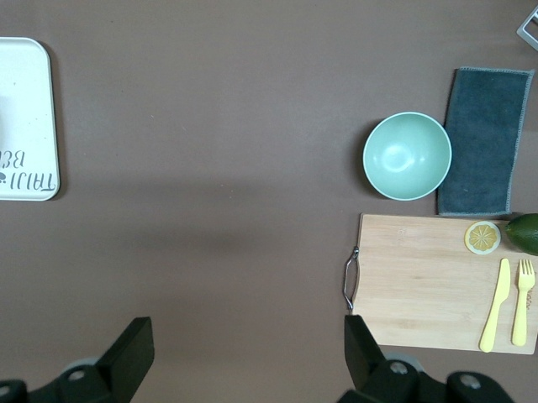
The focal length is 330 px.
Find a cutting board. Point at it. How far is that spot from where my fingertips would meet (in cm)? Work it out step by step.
Where the fingertips would meet: pixel (249, 321), depth ~ 16.4 cm
Cutting board: pixel (424, 293), depth ~ 56.1 cm
Forward = object depth - fingertip depth = 56.1 - 16.4 = 39.7 cm
Right of the fingertips ~ 27.8 cm
Down from the fingertips ~ 9.8 cm
Total distance = sqrt(forward**2 + right**2 + down**2) = sqrt(39.7**2 + 27.8**2 + 9.8**2) = 49.4 cm
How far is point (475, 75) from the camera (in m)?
0.515
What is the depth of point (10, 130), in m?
0.550
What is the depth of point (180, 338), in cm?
60.0
